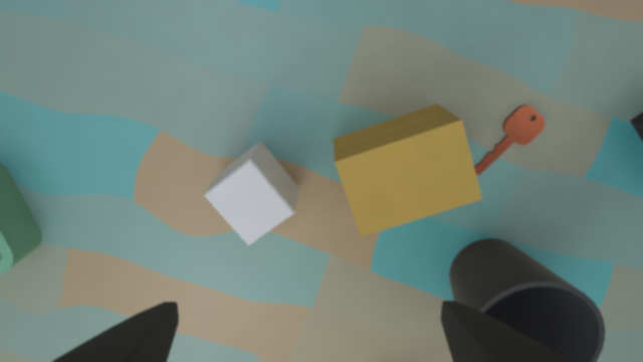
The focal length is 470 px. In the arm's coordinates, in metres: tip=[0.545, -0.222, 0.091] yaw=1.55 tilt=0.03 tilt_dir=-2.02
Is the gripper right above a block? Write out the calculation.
Block: at (253, 193)
Where the gripper would land: (317, 164)
Offset right in the picture ≈ -0.036 m
Offset up in the picture ≈ -0.004 m
Picture right, in the arm's axes = (cos(yaw), sin(yaw)) = (cos(1.55), sin(1.55)) = (0.021, 1.000)
Picture up, in the arm's axes = (-sin(yaw), cos(yaw)) = (-1.000, 0.021)
Move = offset right × picture right + offset up × picture up = -0.036 × (0.021, 1.000) + (-0.004) × (-1.000, 0.021) = (0.003, -0.036) m
New position = tip + move = (0.545, -0.222) + (0.003, -0.036) = (0.548, -0.258) m
Length of the move = √(0.003² + (-0.036)²) = 0.036 m
Lined up (within 0.02 m)? 0.036 ≥ 0.02, so no
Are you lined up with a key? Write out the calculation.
Key: at (514, 133)
Where the gripper would land: (317, 164)
Offset right in the picture ≈ 0.126 m
Offset up in the picture ≈ 0.024 m
Picture right, in the arm's axes = (cos(yaw), sin(yaw)) = (cos(1.55), sin(1.55)) = (0.021, 1.000)
Picture up, in the arm's axes = (-sin(yaw), cos(yaw)) = (-1.000, 0.021)
Move = offset right × picture right + offset up × picture up = 0.126 × (0.021, 1.000) + 0.024 × (-1.000, 0.021) = (-0.021, 0.127) m
New position = tip + move = (0.545, -0.222) + (-0.021, 0.127) = (0.524, -0.095) m
Length of the move = √((-0.021)² + 0.127²) = 0.129 m
Lined up (within 0.02 m)? 0.129 ≥ 0.02, so no
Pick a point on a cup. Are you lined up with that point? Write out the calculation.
Cup: at (529, 308)
Where the gripper would land: (317, 164)
Offset right in the picture ≈ 0.145 m
Offset up in the picture ≈ -0.092 m
Picture right, in the arm's axes = (cos(yaw), sin(yaw)) = (cos(1.55), sin(1.55)) = (0.021, 1.000)
Picture up, in the arm's axes = (-sin(yaw), cos(yaw)) = (-1.000, 0.021)
Move = offset right × picture right + offset up × picture up = 0.145 × (0.021, 1.000) + (-0.092) × (-1.000, 0.021) = (0.095, 0.143) m
New position = tip + move = (0.545, -0.222) + (0.095, 0.143) = (0.640, -0.079) m
Length of the move = √(0.095² + 0.143²) = 0.172 m
Lined up (within 0.02 m)? 0.172 ≥ 0.02, so no
